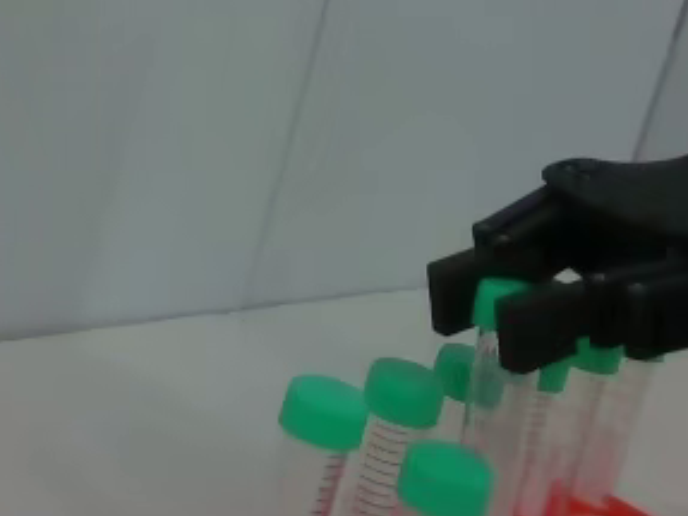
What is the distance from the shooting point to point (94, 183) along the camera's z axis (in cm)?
64.6

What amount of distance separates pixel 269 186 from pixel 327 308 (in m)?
0.099

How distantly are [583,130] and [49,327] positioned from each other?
0.439 meters

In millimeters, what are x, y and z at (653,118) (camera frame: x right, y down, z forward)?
(210, -96, 1028)

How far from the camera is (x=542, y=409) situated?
45.2 cm

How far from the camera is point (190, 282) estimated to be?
2.386 ft

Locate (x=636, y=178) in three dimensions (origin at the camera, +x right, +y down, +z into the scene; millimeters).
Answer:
(80, -22, 413)

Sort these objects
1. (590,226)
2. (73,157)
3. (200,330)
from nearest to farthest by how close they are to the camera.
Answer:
(590,226)
(73,157)
(200,330)

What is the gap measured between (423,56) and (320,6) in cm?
10.1

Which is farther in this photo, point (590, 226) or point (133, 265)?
point (133, 265)

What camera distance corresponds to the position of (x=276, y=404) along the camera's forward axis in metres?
0.662

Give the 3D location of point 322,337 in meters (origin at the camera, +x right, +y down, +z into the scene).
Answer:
(-0.011, 0.041, 0.764)

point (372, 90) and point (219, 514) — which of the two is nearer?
point (219, 514)

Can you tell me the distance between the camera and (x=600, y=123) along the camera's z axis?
0.983m

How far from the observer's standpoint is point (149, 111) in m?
0.654

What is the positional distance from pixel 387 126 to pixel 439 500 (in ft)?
1.576

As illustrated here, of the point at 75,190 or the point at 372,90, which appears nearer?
the point at 75,190

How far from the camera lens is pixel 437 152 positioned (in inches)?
33.47

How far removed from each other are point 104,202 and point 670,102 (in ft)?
1.633

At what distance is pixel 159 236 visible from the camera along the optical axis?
69.4 cm

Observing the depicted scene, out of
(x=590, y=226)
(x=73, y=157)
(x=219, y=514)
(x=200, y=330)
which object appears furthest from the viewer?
(x=200, y=330)

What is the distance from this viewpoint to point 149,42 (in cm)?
63.6

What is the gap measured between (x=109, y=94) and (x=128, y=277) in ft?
0.329
